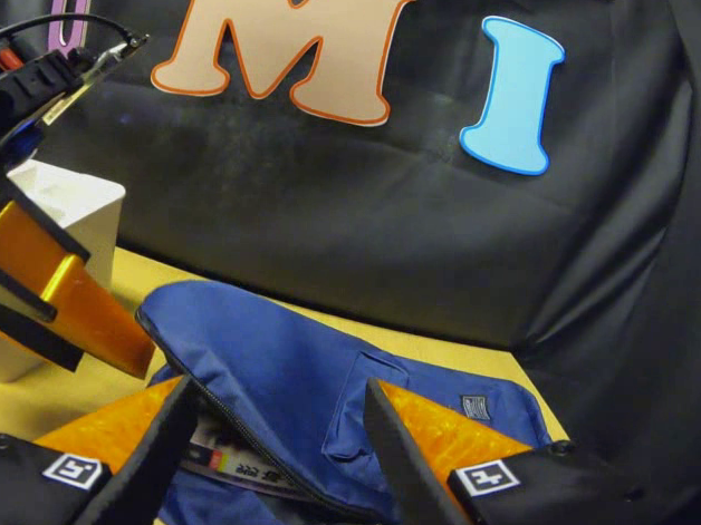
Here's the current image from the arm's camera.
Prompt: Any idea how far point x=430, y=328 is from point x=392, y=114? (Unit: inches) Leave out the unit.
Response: 16.9

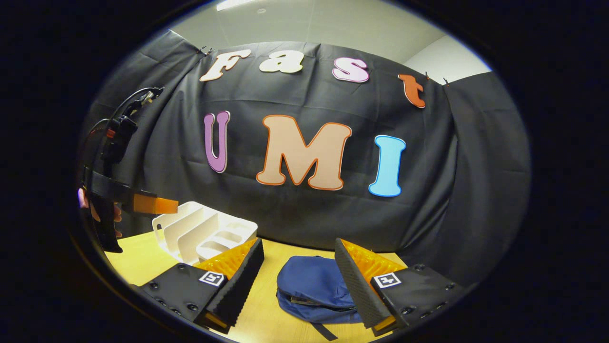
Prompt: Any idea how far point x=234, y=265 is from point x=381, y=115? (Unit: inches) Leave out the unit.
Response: 30.0

